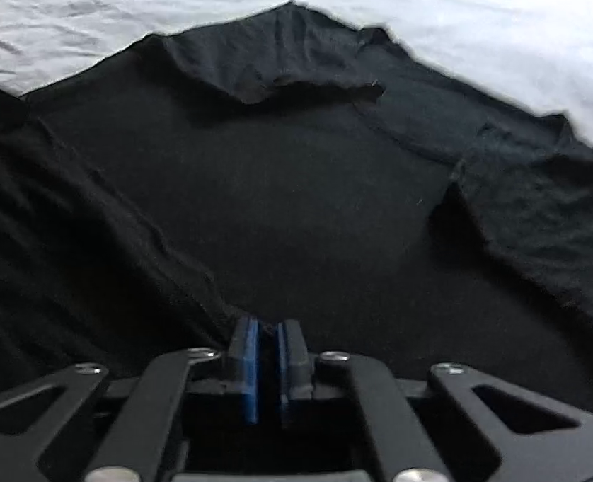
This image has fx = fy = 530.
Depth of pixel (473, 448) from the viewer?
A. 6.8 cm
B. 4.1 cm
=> A
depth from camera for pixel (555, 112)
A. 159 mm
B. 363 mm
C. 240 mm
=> B
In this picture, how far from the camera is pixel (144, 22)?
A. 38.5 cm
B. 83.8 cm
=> A
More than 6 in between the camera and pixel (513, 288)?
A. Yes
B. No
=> A
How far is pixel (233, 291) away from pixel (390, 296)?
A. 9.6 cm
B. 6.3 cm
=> B
